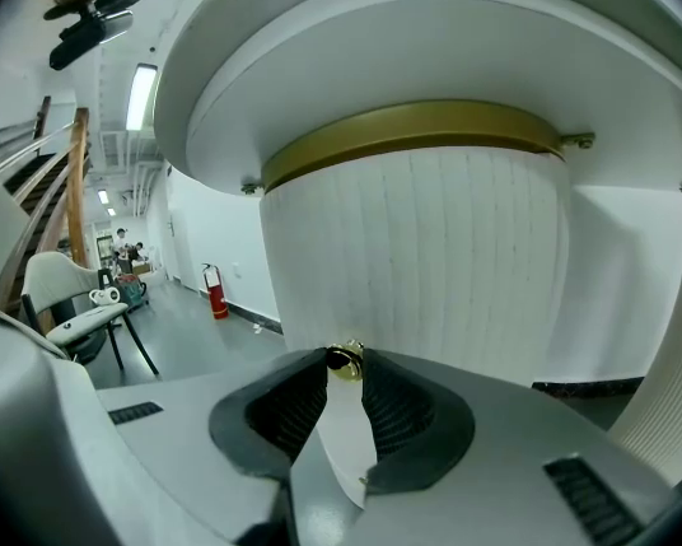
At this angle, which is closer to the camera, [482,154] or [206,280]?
[482,154]

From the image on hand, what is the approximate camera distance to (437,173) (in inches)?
2.94

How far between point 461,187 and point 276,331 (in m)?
1.357

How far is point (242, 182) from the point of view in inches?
7.29

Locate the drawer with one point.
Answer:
(423, 255)

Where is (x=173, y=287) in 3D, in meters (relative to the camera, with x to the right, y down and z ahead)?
(-2.858, 0.288, 2.695)

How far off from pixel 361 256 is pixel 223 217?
1.559 metres

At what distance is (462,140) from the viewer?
0.067 m

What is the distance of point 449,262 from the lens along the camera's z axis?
90 mm

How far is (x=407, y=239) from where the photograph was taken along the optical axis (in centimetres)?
8.8

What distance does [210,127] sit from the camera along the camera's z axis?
78 mm

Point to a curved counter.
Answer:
[449, 50]

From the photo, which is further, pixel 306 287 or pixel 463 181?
pixel 306 287

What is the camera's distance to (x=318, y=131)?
0.306 feet

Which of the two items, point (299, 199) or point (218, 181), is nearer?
point (299, 199)

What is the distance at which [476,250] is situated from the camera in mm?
80

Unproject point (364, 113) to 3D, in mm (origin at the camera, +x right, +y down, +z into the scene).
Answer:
(12, -81, 79)

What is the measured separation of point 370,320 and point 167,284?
429.4 centimetres
